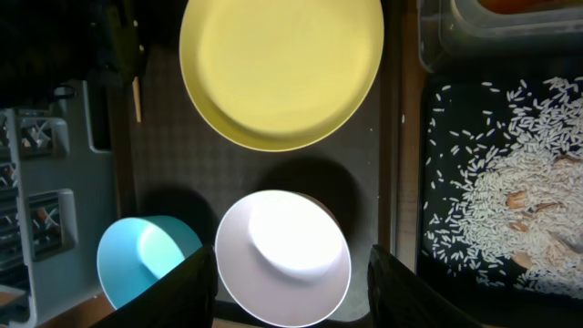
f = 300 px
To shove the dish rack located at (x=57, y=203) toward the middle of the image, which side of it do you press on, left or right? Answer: left
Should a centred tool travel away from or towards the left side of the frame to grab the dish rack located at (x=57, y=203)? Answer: towards
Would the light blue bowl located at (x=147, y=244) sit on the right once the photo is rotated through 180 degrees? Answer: yes
